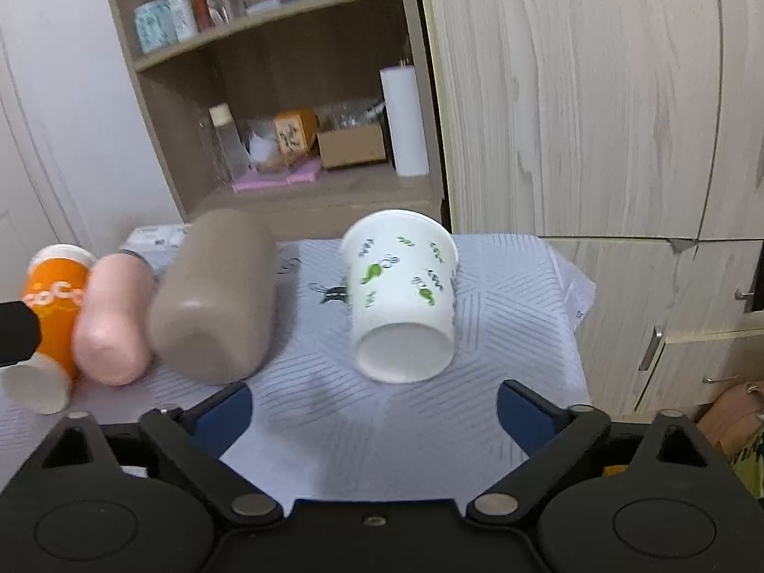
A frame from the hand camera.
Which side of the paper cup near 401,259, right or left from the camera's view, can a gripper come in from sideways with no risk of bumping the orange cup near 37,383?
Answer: right
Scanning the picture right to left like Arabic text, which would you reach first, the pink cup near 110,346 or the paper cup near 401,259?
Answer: the paper cup
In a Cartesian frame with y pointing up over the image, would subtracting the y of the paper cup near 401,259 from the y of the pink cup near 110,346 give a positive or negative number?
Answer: negative
